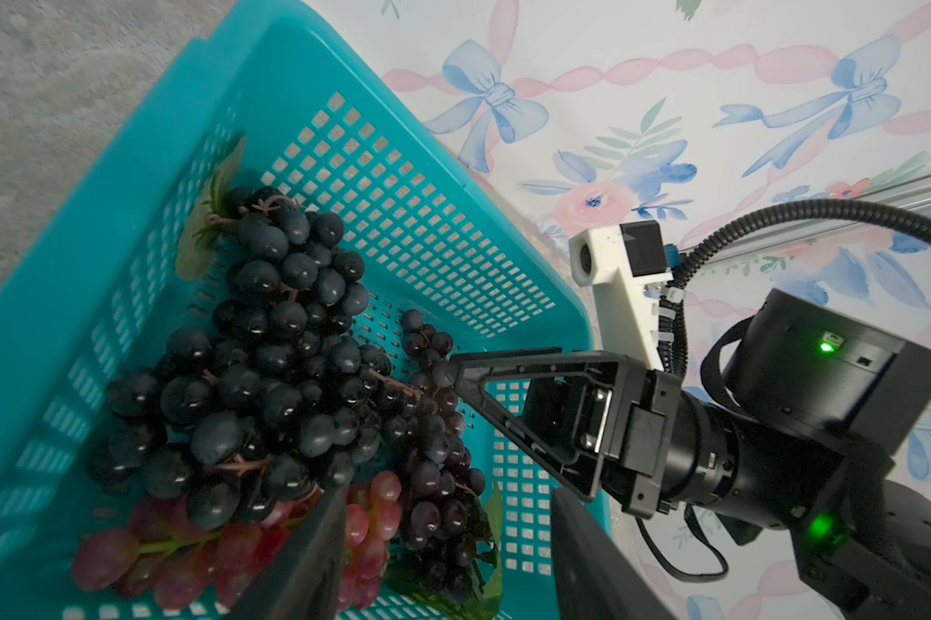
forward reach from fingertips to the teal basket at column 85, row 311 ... 19 millimetres.
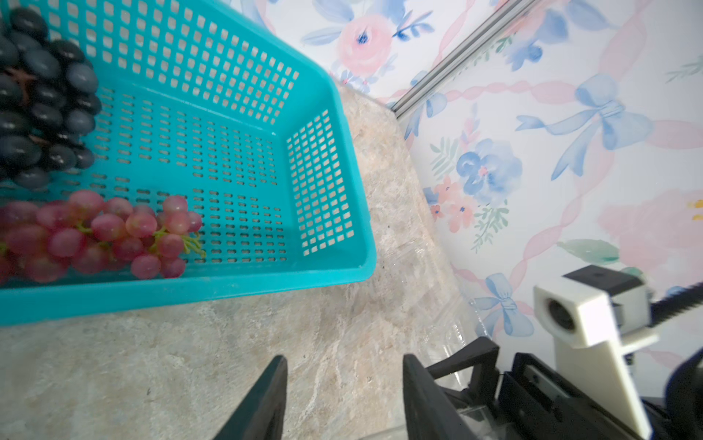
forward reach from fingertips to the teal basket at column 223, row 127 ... 266 millimetres.
